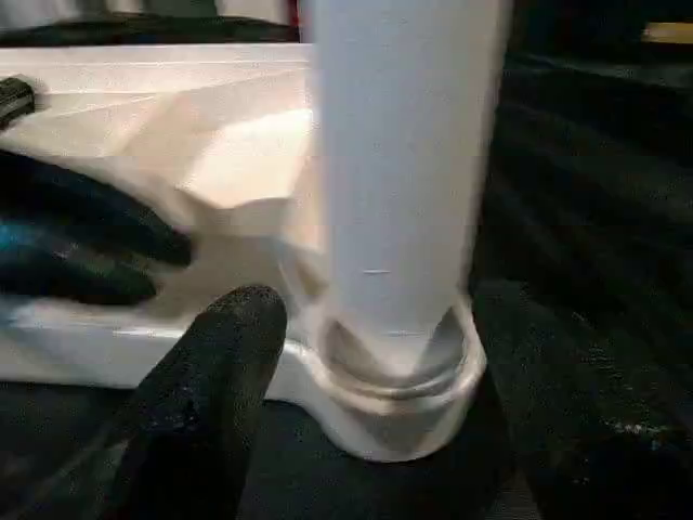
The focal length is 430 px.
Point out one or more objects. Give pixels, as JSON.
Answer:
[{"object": "corner socket", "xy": [394, 375]}]

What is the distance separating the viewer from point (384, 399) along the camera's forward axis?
16.7 cm
